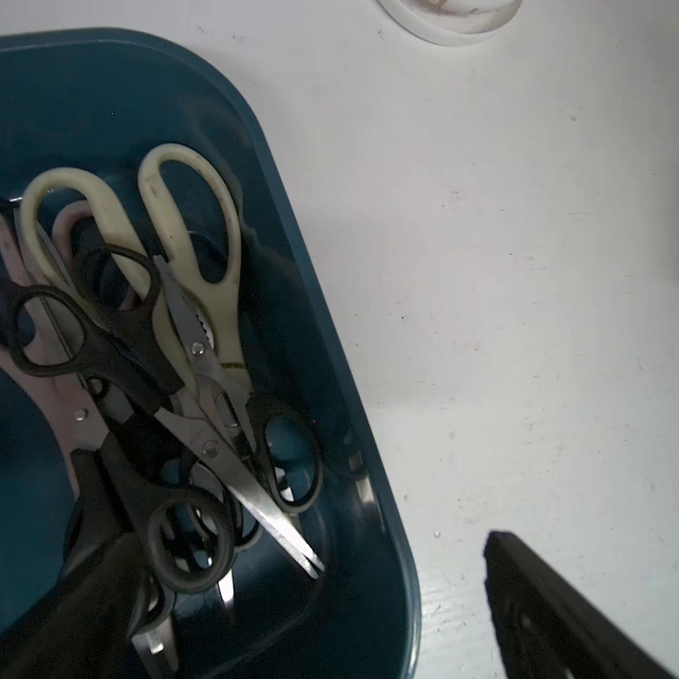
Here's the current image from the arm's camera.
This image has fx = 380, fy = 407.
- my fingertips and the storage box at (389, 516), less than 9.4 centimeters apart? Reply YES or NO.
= YES
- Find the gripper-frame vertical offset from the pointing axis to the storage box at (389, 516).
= down by 2.2 centimeters
